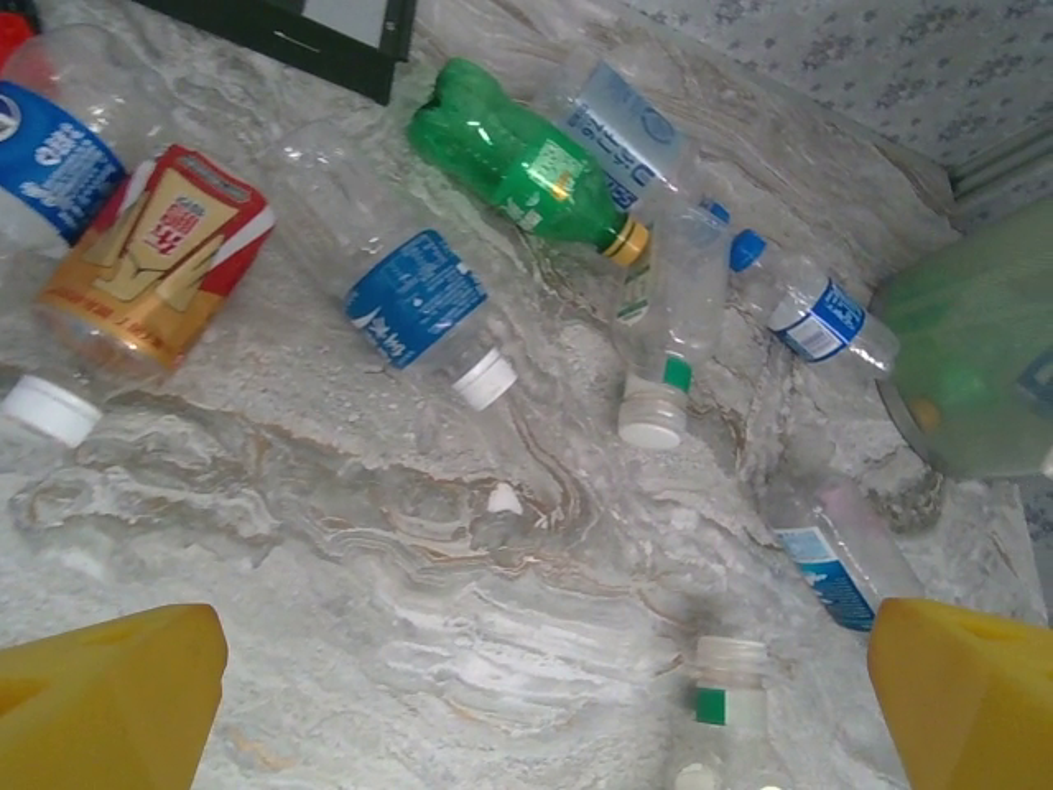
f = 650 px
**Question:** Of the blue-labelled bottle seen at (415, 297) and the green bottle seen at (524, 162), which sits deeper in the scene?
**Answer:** The green bottle.

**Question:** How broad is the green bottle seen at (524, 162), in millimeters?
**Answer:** 61 mm.

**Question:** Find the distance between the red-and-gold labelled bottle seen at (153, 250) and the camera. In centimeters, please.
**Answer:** 25.8 cm.

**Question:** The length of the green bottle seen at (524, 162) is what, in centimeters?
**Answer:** 14.0 cm.

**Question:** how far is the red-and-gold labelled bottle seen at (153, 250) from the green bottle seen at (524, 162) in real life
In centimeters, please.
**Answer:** 20.2 cm.

